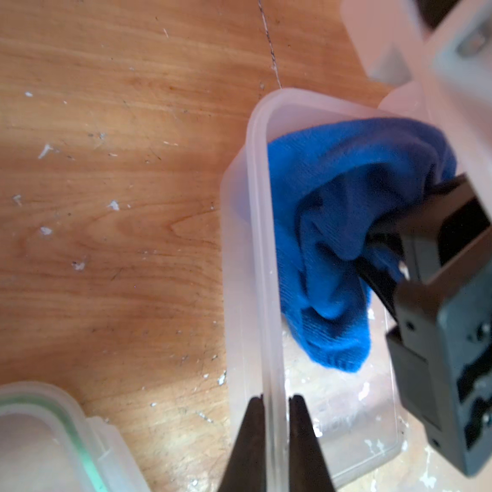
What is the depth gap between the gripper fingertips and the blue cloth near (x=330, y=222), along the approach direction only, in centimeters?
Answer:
Approx. 5.8 cm.
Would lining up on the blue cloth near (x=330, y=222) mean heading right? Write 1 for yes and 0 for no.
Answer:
1
